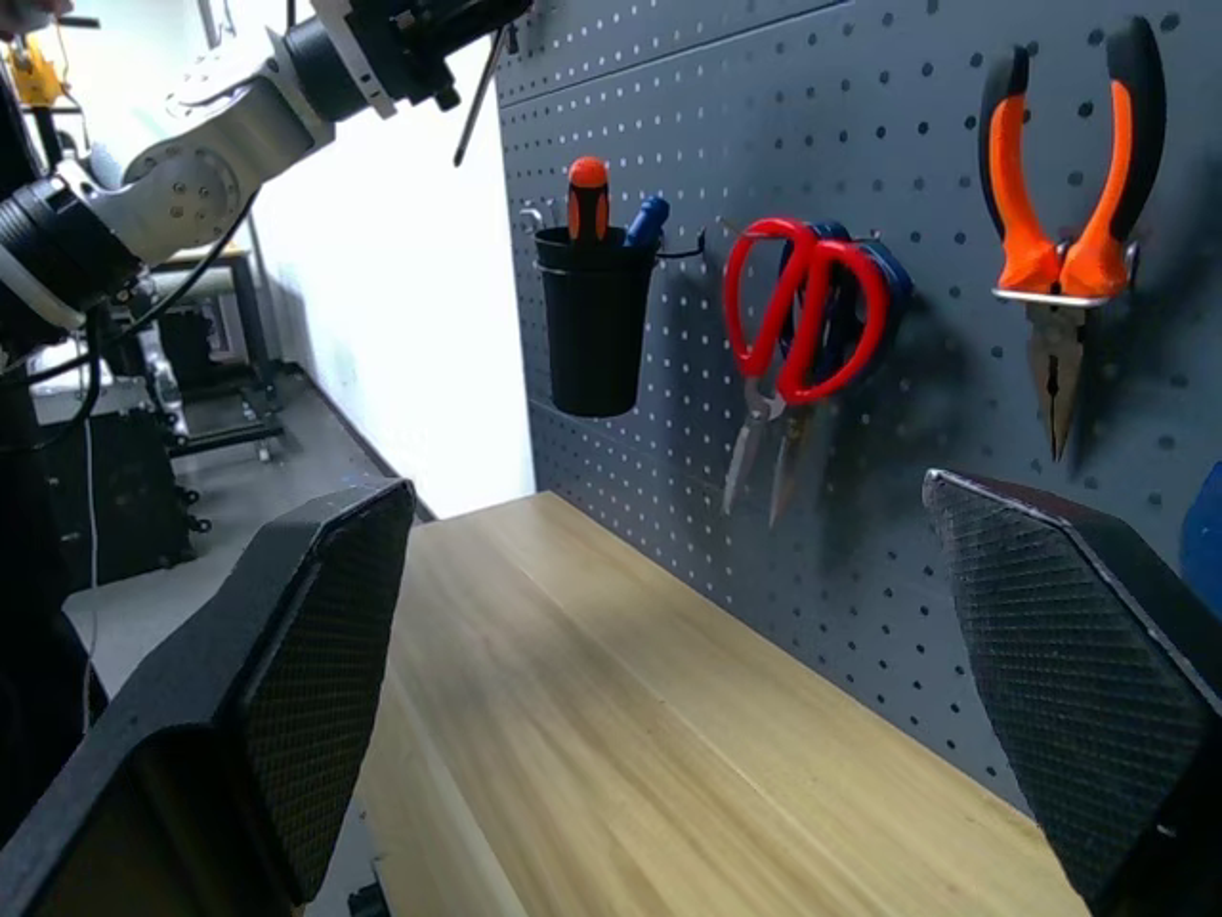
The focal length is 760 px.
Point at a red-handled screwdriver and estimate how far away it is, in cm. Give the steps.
Location: (587, 172)
Edge pixels: (589, 157), (589, 243)
Apparent size = 243 - 157 = 86 px
Actual size: about 4.8 cm
Distance from the camera = focal length * actual size / apparent size = 760 * 4.8 / 86 = 42.4 cm
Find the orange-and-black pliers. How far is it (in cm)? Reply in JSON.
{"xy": [1093, 272], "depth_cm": 25.3}
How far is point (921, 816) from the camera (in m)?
0.38
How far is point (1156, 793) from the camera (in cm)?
6.2
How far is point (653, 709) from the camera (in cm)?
47.3
